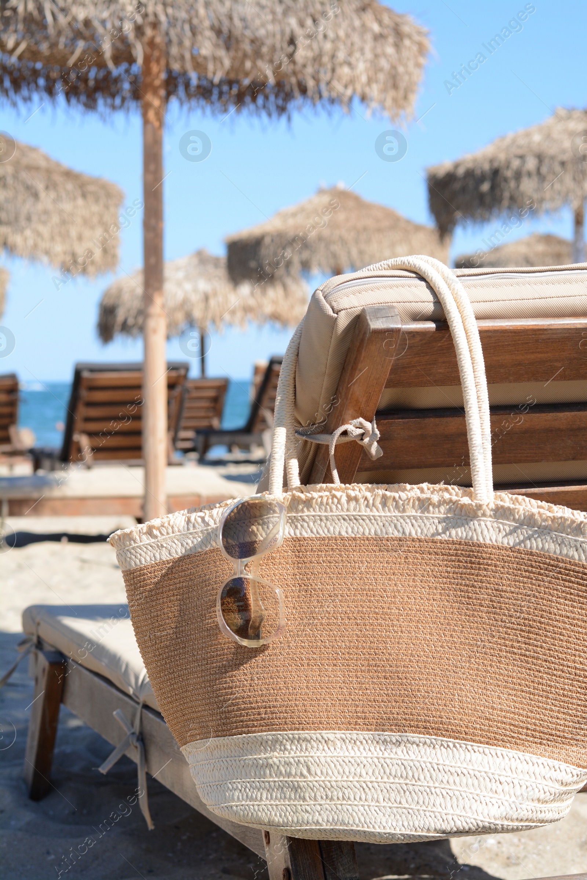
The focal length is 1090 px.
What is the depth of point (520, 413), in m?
1.212
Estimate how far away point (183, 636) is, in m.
1.107
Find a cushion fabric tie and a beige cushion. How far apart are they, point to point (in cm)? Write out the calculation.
Cushion fabric tie: pixel (140, 758), depth ≈ 148.6 cm
Beige cushion: pixel (94, 643), depth ≈ 163.9 cm
Offset in the image plane ≈ 15.6 cm
Depth offset = 163.9 - 148.6 = 15.3 cm
Distance = sqrt(offset in the image plane^2 + depth offset^2) = sqrt(15.6^2 + 15.3^2) = 21.9 cm
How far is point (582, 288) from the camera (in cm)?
114.9
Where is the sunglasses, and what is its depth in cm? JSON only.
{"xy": [245, 586], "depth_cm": 106.5}
